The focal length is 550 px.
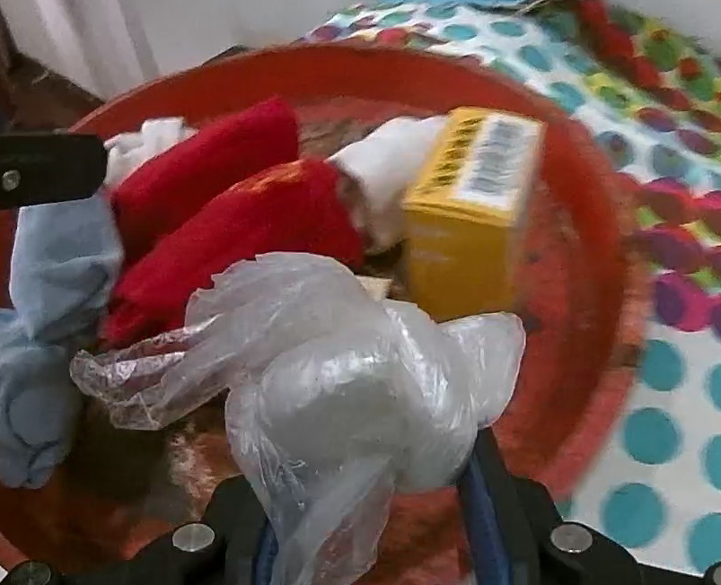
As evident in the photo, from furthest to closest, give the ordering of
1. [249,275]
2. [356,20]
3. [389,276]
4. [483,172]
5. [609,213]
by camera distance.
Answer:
[356,20]
[389,276]
[609,213]
[483,172]
[249,275]

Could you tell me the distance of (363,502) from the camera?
0.315 feet

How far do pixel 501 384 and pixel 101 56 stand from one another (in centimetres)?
148.8

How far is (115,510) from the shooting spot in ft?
0.610

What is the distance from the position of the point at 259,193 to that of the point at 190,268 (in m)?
0.037

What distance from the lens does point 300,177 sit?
198 mm

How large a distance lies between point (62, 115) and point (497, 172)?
184.5cm

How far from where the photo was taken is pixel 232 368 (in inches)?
4.31

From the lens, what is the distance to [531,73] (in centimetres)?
31.9

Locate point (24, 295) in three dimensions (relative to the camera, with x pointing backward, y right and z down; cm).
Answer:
(-18.4, -12.8, 0.1)

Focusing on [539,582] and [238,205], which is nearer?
[539,582]

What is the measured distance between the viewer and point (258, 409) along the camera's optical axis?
0.310ft

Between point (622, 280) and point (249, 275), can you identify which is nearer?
point (249, 275)

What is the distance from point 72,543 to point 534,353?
19.7cm

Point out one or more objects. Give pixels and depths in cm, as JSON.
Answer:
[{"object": "bagged white roll", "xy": [347, 402], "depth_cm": 9.4}, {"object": "yellow box", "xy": [464, 230], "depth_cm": 14.5}]

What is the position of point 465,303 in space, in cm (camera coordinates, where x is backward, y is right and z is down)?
(-16.7, 3.2, 0.3)

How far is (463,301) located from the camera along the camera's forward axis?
16.7cm

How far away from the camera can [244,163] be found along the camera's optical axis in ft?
0.788
